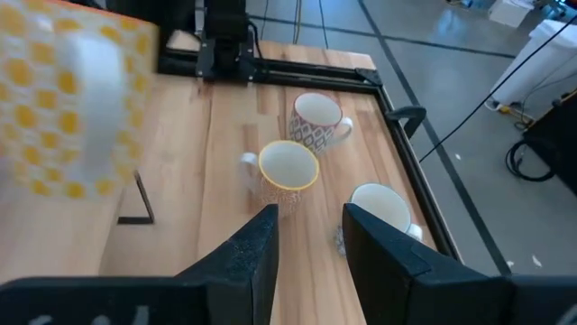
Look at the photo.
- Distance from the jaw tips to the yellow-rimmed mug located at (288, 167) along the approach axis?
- around 30.9 cm
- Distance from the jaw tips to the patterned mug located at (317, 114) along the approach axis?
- around 41.5 cm
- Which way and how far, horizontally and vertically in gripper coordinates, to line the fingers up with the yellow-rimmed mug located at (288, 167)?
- 0.8 cm to the left / 9.9 cm down
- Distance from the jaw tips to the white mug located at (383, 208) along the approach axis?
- around 26.7 cm
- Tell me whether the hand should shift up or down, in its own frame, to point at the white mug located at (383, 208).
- down
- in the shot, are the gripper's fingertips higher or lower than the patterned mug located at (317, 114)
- lower
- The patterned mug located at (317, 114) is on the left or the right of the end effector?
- right
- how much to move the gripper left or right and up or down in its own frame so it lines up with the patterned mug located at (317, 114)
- 4.2 cm to the right / 4.0 cm down
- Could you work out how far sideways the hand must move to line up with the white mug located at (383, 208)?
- 12.3 cm to the right
